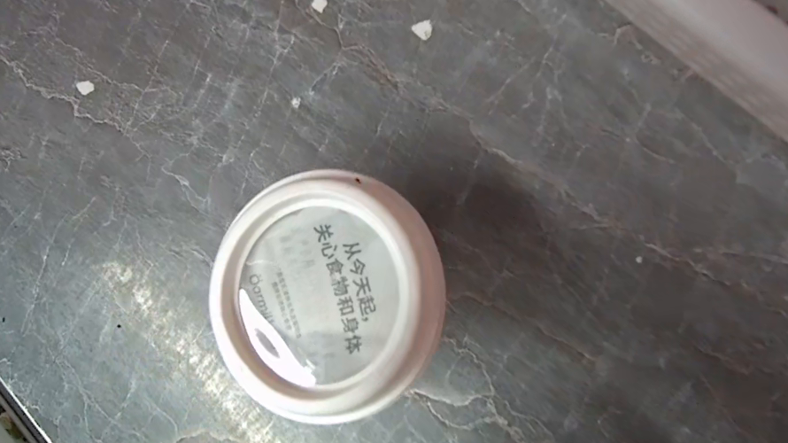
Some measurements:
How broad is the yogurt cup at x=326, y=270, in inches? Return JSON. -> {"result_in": 2.7}
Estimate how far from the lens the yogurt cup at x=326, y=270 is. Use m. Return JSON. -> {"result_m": 0.185}
